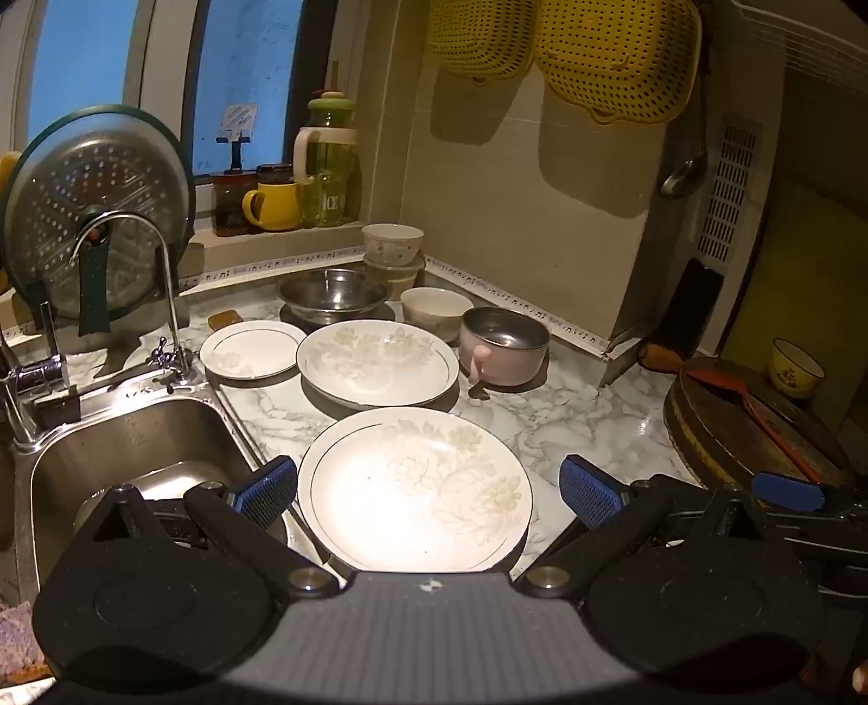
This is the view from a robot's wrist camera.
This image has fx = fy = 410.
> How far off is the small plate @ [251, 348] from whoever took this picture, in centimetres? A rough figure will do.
The camera is 54 centimetres from the small plate @ [251, 348].
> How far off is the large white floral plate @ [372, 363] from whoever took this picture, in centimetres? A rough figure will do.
The camera is 55 centimetres from the large white floral plate @ [372, 363].
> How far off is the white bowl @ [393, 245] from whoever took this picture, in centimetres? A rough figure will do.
The camera is 68 centimetres from the white bowl @ [393, 245].
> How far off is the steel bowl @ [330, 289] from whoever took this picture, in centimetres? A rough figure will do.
The camera is 67 centimetres from the steel bowl @ [330, 289].
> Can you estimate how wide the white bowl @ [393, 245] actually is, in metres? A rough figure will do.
0.10 metres
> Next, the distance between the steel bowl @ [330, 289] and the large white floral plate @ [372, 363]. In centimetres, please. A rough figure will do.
Around 19 centimetres.
